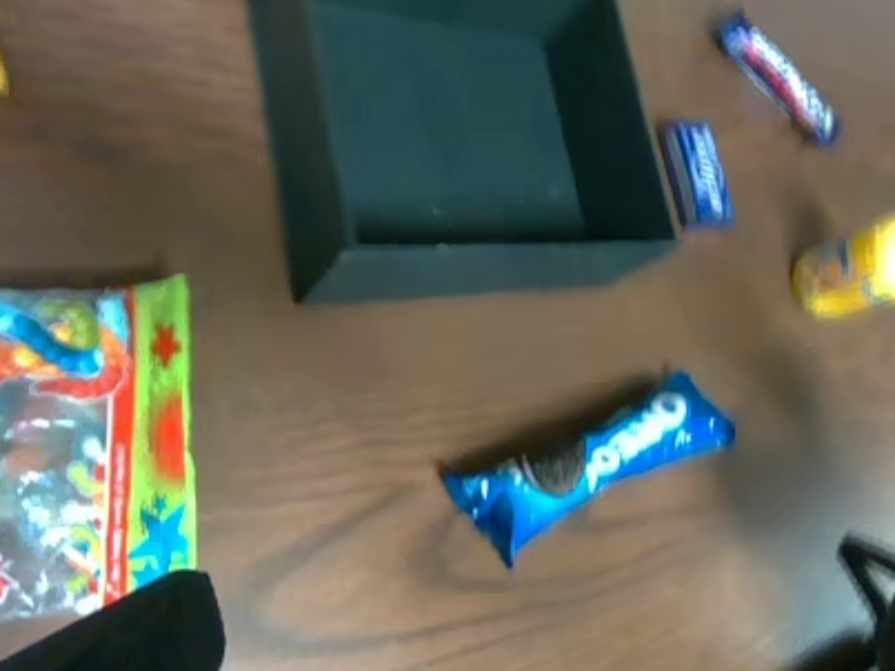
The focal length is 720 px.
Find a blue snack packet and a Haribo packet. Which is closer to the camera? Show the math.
Blue snack packet: pixel (523, 496), depth ≈ 35.9 cm
Haribo packet: pixel (14, 467), depth ≈ 26.4 cm
Compare the depths: 26.4 < 35.9
Answer: Haribo packet
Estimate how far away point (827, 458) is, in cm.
56.4
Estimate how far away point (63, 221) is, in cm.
31.5
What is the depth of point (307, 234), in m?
0.338
